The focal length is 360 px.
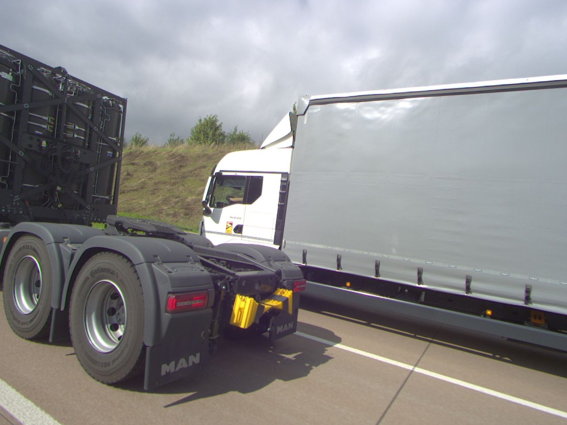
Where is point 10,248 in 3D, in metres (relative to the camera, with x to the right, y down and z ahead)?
(-3.31, 0.42, 4.21)

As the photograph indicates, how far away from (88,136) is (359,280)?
14.6 feet

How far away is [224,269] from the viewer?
7.71 feet

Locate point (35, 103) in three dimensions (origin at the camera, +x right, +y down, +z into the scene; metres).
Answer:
(-3.08, -1.31, 4.39)

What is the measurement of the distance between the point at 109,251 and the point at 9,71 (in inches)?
120

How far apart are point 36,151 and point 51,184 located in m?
0.43

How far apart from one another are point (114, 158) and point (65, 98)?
103cm

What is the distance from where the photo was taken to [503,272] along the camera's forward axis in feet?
16.1

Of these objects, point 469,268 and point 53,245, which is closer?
point 53,245

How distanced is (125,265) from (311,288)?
1.85 m

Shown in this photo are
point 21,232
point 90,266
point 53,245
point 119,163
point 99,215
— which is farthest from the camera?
point 119,163

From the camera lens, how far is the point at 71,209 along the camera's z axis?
4.98m

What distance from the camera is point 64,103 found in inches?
188

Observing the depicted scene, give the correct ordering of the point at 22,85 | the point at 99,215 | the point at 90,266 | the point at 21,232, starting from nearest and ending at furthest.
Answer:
the point at 90,266, the point at 22,85, the point at 21,232, the point at 99,215

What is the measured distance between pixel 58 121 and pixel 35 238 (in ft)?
5.15

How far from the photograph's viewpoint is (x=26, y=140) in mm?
4398

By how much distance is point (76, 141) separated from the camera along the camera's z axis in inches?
195

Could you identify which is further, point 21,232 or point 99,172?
point 99,172

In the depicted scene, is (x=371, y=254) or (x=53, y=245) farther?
(x=371, y=254)

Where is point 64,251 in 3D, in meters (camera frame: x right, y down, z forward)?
(-2.14, 0.37, 3.42)

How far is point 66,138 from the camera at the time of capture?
16.0 ft

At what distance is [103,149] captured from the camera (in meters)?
5.34

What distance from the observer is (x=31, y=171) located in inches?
169
